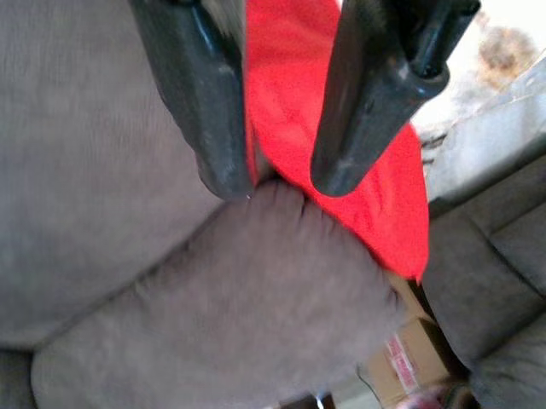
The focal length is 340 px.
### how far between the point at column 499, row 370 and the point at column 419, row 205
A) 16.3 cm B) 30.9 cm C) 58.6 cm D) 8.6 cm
C) 58.6 cm

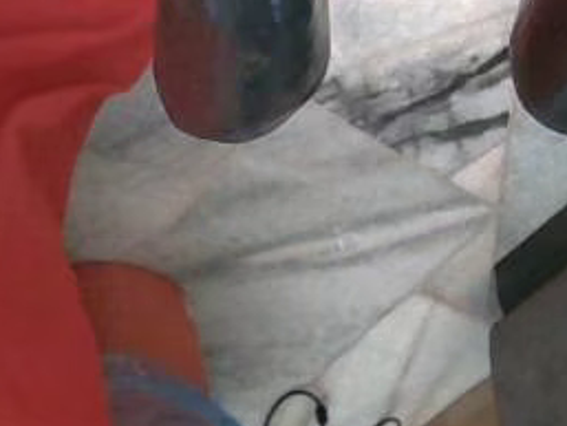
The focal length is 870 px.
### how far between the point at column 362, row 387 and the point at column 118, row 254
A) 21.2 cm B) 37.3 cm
B) 37.3 cm

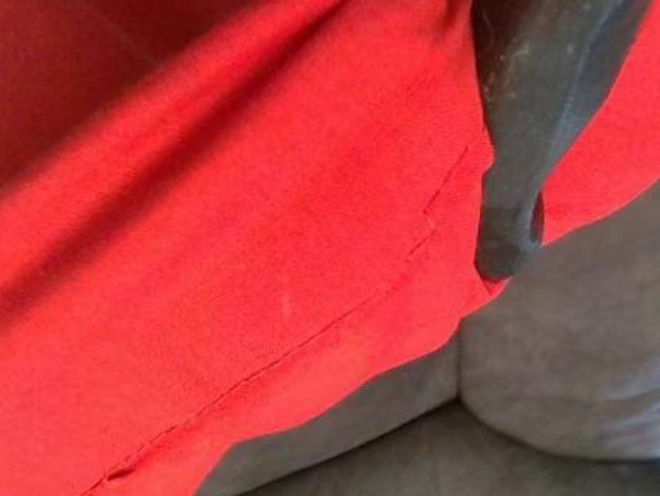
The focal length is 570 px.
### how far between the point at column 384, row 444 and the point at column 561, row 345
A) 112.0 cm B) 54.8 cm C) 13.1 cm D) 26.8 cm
D) 26.8 cm

